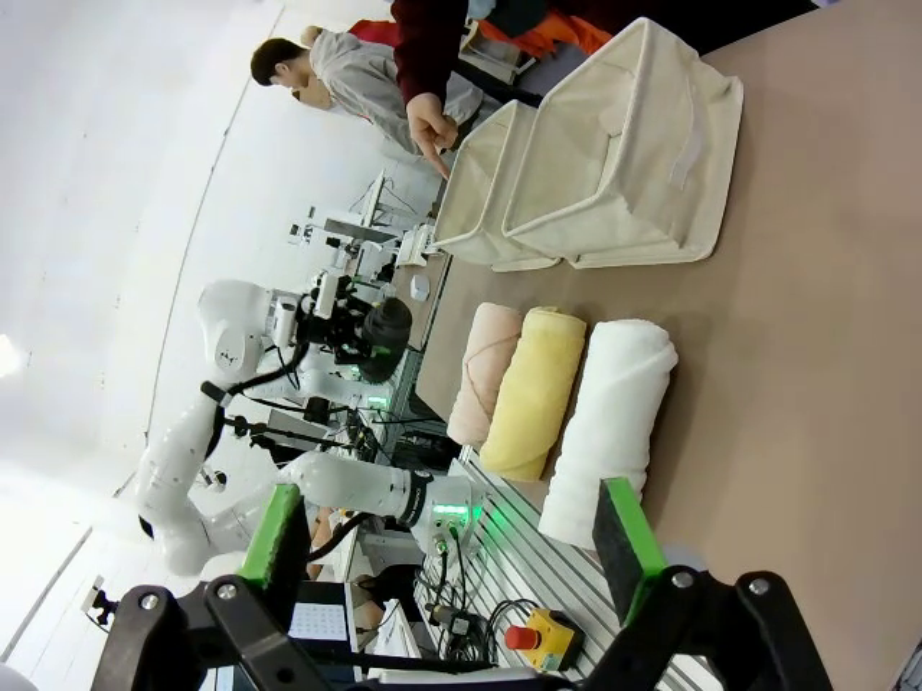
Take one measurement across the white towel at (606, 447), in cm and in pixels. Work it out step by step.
Real size ≈ 20.9 cm
Edge pixels: (579, 546), (642, 322)
Size in the image = √((642 - 579)² + (546 - 322)²) = 233 px
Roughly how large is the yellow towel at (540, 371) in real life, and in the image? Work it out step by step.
Real size ≈ 20.9 cm
Edge pixels: (508, 478), (559, 313)
Size in the image = √((559 - 508)² + (478 - 313)²) = 173 px
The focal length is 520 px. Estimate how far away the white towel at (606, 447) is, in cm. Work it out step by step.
Depth = focal length · real size / size in the image = 520 · 20.9 / 233 = 46.6 cm
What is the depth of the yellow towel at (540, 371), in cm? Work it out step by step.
Depth = focal length · real size / size in the image = 520 · 20.9 / 173 = 62.8 cm
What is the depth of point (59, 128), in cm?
340.5
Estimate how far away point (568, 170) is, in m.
0.694
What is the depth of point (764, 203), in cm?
40.7
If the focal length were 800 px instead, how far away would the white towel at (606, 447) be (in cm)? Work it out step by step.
Depth = focal length · real size / size in the image = 800 · 20.9 / 233 = 71.8 cm
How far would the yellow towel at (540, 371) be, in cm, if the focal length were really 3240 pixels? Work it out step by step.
Depth = focal length · real size / size in the image = 3240 · 20.9 / 173 = 391.4 cm
